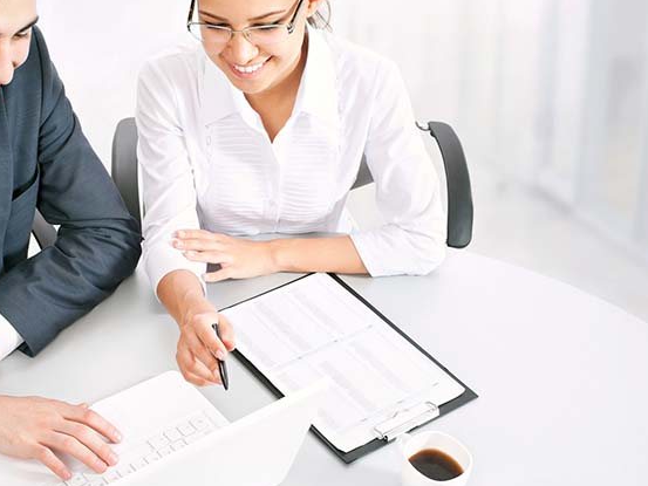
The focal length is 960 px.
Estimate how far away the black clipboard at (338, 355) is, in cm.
138.9
